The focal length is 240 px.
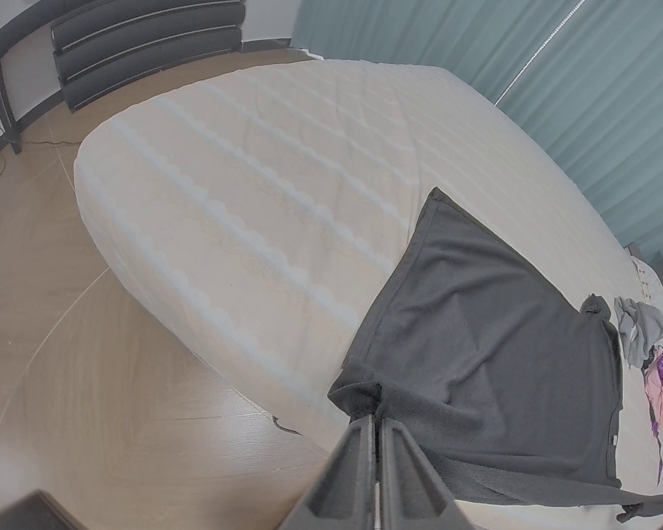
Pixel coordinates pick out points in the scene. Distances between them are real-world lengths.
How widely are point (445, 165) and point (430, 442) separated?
448 mm

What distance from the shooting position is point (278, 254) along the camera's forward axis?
0.242m

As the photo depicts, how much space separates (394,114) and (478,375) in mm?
504

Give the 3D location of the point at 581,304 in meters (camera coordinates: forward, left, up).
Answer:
(0.349, -0.530, -0.066)

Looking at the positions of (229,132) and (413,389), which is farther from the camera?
(229,132)

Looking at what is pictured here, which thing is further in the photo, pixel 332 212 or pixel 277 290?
pixel 332 212

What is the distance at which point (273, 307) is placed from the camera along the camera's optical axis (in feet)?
0.708

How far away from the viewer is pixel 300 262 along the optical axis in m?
0.243

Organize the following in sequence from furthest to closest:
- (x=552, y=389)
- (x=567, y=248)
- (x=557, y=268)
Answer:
1. (x=567, y=248)
2. (x=557, y=268)
3. (x=552, y=389)

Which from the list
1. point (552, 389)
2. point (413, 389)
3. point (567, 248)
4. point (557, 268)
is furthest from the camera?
point (567, 248)

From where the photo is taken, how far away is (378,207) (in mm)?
310

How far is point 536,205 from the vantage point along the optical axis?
1.586 feet

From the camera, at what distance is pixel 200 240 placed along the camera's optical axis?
232 millimetres

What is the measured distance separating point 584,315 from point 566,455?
11.94 inches

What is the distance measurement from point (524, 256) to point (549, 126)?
1347 mm

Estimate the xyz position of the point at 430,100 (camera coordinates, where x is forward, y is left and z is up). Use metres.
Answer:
(0.606, -0.262, 0.486)

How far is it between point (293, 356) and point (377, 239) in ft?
0.526

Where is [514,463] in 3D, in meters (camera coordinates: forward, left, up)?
(0.159, -0.188, -0.209)

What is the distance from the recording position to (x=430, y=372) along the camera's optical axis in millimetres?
205

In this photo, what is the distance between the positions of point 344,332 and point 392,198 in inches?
7.85

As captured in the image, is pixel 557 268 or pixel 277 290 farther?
pixel 557 268

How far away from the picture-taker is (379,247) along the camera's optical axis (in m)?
0.278

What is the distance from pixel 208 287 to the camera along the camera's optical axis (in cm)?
21.5
